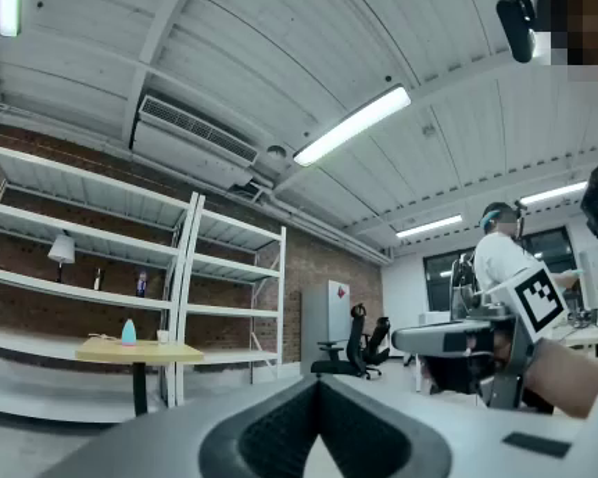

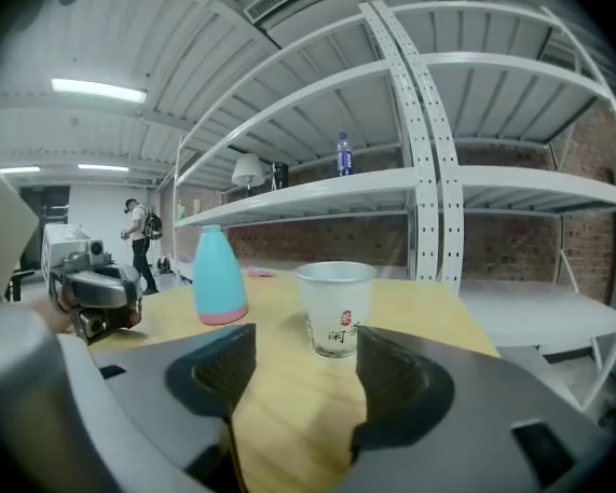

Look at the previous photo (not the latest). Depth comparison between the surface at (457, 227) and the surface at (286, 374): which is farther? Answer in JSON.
{"result": "surface at (457, 227)"}

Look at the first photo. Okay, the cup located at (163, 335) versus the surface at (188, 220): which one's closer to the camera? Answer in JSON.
{"result": "cup located at (163, 335)"}

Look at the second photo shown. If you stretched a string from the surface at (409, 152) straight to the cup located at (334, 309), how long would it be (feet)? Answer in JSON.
{"result_ft": 3.1}

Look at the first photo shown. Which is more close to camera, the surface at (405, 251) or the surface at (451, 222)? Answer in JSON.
{"result": "surface at (451, 222)"}

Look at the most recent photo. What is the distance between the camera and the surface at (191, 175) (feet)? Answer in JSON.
{"result_ft": 3.7}

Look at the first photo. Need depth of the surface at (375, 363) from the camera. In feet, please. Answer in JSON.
{"result_ft": 8.9}

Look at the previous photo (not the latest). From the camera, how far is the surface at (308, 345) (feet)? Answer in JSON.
{"result_ft": 8.8}

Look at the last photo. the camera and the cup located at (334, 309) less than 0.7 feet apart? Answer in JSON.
{"result": true}

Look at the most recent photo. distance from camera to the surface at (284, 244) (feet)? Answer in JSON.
{"result_ft": 4.7}

